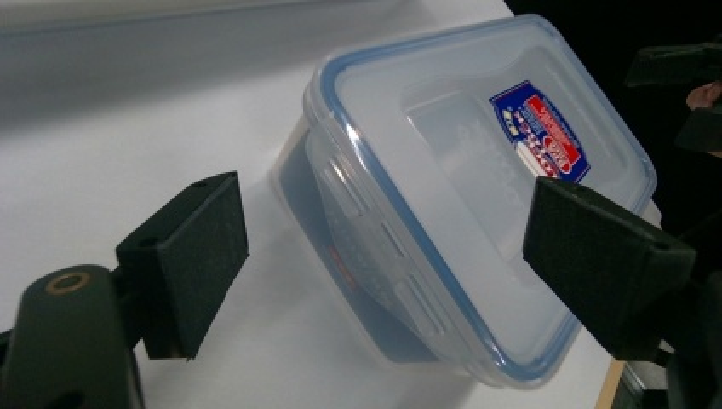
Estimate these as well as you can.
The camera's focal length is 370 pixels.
How much distance lies between the spot at x=101, y=213 and the container at x=460, y=171, point to point?
The Euclidean distance from the spot at x=101, y=213 to the container at x=460, y=171 measures 12.9 centimeters.
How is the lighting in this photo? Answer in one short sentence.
The lighting is fairly dim, with soft shadows on the white surface and a very dark area at the upper right.
How far into the scene is the container at x=460, y=171, counting from the camera?
The depth at the container at x=460, y=171 is 12.9 centimeters.
Give me the range from the camera to the spot at x=74, y=167.
From the lens, the spot at x=74, y=167 is about 13.3 centimeters away.
the spot at x=166, y=215 or the spot at x=395, y=283 nearer to camera
Between the spot at x=166, y=215 and the spot at x=395, y=283, the one closer to the camera is the spot at x=166, y=215.
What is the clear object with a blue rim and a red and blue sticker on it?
A plastic food storage container
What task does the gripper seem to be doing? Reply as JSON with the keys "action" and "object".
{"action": "reaching to grasp", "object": "clear plastic container"}
